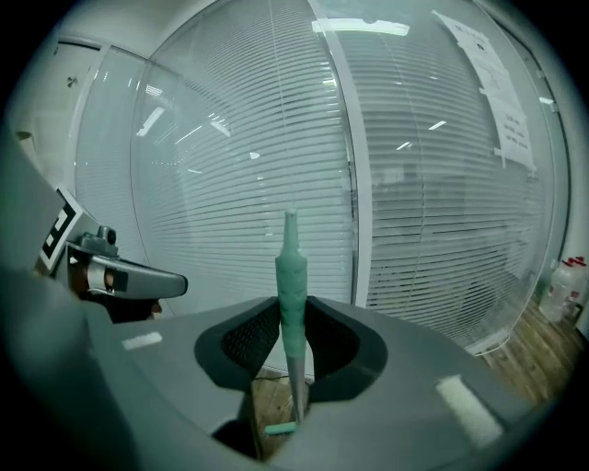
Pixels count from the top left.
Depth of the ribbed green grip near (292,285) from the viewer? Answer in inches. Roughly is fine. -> roughly 4 inches
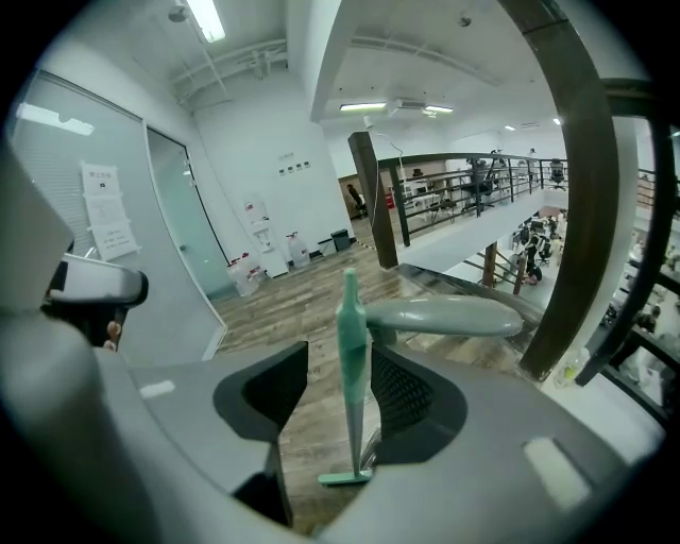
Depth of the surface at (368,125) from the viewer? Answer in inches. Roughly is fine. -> roughly 46 inches
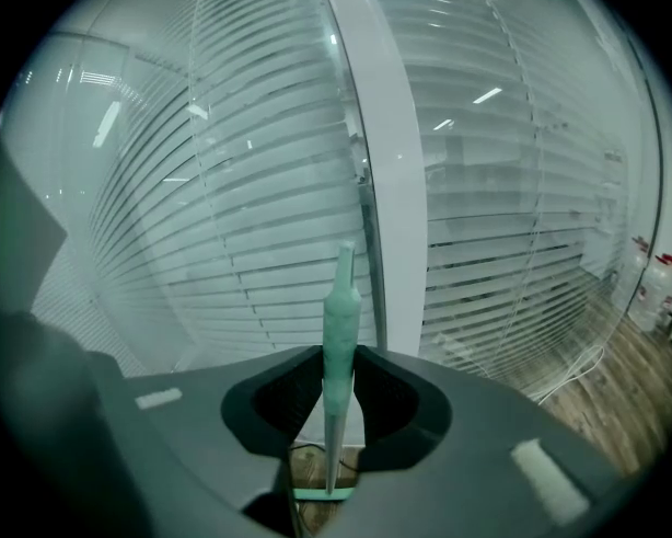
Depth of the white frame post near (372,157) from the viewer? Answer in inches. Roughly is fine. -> roughly 3 inches
